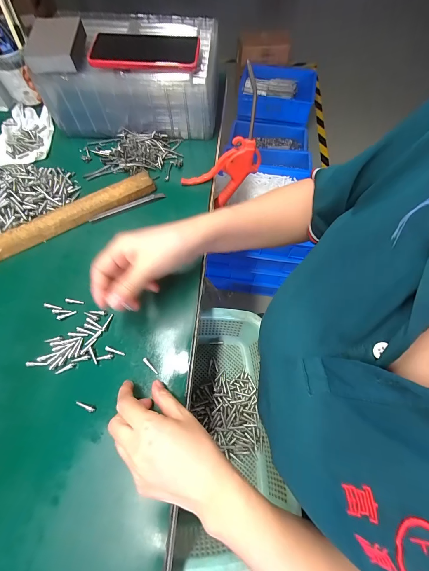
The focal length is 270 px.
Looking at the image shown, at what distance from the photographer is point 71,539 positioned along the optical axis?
0.259 metres

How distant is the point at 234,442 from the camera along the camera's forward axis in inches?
15.85

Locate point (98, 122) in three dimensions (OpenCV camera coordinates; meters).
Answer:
(-0.197, -0.277, 0.455)

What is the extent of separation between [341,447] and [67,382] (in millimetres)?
296

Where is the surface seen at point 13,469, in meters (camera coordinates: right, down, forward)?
(-0.212, 0.195, 0.283)

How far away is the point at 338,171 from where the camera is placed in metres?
0.316

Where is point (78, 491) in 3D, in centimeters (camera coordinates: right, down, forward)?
(-14.0, 21.2, 27.7)

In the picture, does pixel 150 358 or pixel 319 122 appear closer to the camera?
pixel 150 358

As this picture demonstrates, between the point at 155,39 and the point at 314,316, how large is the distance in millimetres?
473

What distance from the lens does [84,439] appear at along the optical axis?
0.295m

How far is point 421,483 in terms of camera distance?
141 millimetres

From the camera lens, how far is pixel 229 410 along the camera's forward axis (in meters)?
0.420

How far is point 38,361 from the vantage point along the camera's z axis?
0.327m

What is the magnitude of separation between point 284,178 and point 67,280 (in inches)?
30.28

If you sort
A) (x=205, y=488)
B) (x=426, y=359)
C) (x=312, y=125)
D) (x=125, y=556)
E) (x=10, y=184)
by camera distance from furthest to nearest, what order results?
(x=312, y=125) > (x=10, y=184) > (x=125, y=556) > (x=205, y=488) > (x=426, y=359)

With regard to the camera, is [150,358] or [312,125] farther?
[312,125]

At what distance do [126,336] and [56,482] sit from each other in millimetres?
162

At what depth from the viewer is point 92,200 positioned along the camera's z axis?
1.349 ft

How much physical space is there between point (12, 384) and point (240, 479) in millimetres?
280

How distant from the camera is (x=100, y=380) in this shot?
0.320 m

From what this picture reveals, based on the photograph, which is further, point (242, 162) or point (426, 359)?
point (242, 162)

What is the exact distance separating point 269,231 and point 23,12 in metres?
1.922

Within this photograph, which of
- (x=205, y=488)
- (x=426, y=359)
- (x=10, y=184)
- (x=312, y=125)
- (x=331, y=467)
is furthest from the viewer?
(x=312, y=125)
